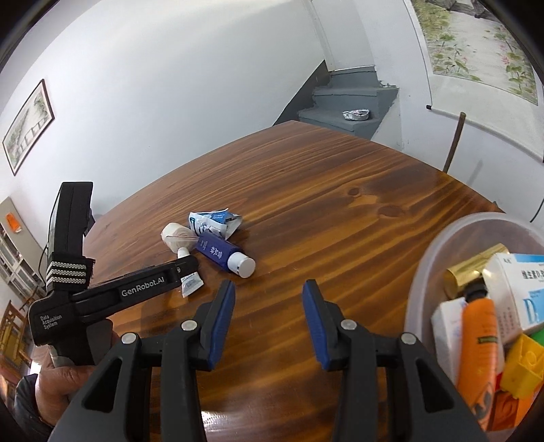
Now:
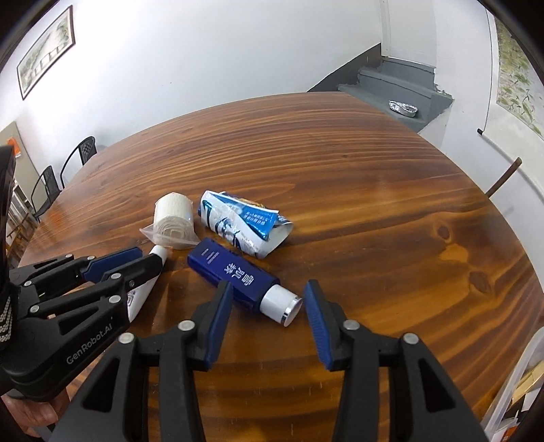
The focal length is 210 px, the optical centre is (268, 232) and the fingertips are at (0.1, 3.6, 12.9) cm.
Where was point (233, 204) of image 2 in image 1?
[206, 214]
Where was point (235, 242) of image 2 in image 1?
[211, 234]
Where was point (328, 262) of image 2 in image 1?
[265, 230]
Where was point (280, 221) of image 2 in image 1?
[234, 216]
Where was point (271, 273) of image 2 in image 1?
[231, 244]
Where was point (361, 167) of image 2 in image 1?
[293, 173]
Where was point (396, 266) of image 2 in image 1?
[311, 220]
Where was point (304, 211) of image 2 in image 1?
[252, 210]
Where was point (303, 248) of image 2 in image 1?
[251, 228]
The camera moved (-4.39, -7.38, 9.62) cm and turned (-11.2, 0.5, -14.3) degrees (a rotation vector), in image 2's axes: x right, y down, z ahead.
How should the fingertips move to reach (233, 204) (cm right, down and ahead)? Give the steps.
In image 1: (206, 214)
Lens distortion: small
With the camera's turn undone = (206, 214) rotated by (11.2, -0.5, 14.3) degrees = (213, 156)
Parallax in y = 156 - 204 = -48 px
Pixels from centre = 156 - 232 = -76 px
Depth = (focal length * move down - pixels from centre * move ahead) / parallax = (210 * (-7.38) - (-76) * 9.62) / (-48) = (-1549.8 - (-731.12)) / (-48) = -818.68 / (-48) = 17.1 cm
Right of the camera = (x - centre x) * depth / focal length = (233 - 268) * 17.1 / 210 = -2.9 cm
Down from the camera = (y - centre y) * depth / focal length = (204 - 232) * 17.1 / 210 = -2.3 cm
Offset = (right, down, depth) - fingertips = (-2.9, -2.3, 17.1) - (0.1, 3.6, 12.9) = (-3.0, -5.9, 4.2) cm
Would the fingertips close on that exact spot? no
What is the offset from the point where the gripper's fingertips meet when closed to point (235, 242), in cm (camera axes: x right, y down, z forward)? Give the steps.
In image 1: (211, 234)
Lens distortion: small
With the camera's turn undone = (211, 234) rotated by (11.2, -0.5, 14.3) degrees = (214, 178)
Parallax in y = 178 - 242 = -64 px
Pixels from centre = 178 - 232 = -54 px
Depth = (focal length * move down - pixels from centre * move ahead) / parallax = (210 * (-7.38) - (-54) * 9.62) / (-64) = (-1549.8 - (-519.48)) / (-64) = -1030.32 / (-64) = 16.1 cm
Right of the camera = (x - centre x) * depth / focal length = (235 - 268) * 16.1 / 210 = -2.5 cm
Down from the camera = (y - centre y) * depth / focal length = (242 - 232) * 16.1 / 210 = 0.8 cm
Offset = (right, down, depth) - fingertips = (-2.5, 0.8, 16.1) - (0.1, 3.6, 12.9) = (-2.6, -2.8, 3.2) cm
Would the fingertips close on that exact spot? no
